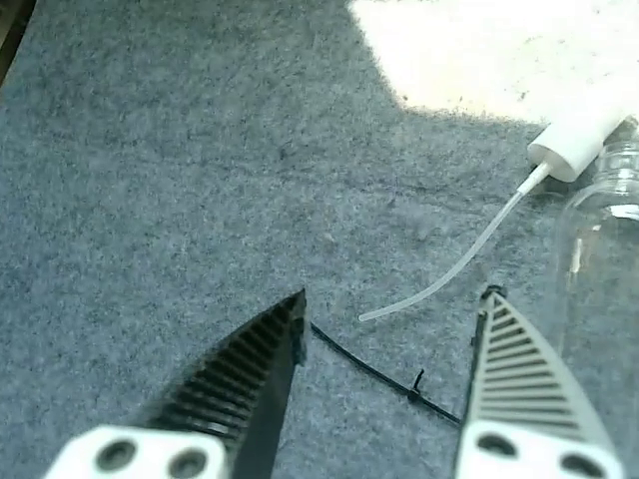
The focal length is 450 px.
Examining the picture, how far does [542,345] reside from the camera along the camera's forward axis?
102mm

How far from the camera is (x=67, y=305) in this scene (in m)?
0.289

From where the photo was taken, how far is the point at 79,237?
0.298 meters

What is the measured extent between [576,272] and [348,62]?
155 millimetres

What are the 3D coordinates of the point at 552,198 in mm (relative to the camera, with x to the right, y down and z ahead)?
(100, -18, 194)

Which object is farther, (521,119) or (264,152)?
(264,152)

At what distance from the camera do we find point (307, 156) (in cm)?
24.5

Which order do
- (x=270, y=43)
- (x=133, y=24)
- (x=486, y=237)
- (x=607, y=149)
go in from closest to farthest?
(x=607, y=149)
(x=486, y=237)
(x=270, y=43)
(x=133, y=24)

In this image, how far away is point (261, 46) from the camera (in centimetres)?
27.4

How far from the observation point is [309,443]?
8.32 inches

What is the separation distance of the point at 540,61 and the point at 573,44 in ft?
0.050

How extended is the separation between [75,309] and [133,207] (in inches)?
2.93

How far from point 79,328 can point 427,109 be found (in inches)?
9.55

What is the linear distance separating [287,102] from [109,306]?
0.163m

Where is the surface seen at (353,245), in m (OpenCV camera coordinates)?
(0.018, 0.004, 0.224)

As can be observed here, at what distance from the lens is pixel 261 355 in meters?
0.106

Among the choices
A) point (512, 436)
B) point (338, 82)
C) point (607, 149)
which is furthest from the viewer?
point (338, 82)

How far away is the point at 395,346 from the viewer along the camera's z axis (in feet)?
0.676

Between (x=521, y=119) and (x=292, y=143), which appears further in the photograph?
(x=292, y=143)

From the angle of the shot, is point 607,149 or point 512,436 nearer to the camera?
point 512,436

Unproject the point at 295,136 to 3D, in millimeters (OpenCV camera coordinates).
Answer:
(-13, -57, 251)

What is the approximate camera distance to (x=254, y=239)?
0.247 metres

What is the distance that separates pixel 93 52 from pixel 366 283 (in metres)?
0.273
